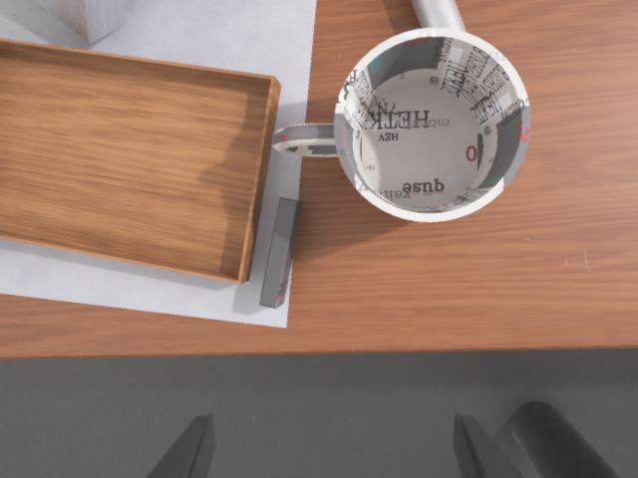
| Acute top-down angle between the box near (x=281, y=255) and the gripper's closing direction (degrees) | 78 deg |
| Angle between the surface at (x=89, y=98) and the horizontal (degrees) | 0 deg |
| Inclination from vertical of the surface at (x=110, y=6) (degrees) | 0 deg |
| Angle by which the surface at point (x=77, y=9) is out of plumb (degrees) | 37 deg |
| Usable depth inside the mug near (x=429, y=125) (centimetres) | 6.5 centimeters |
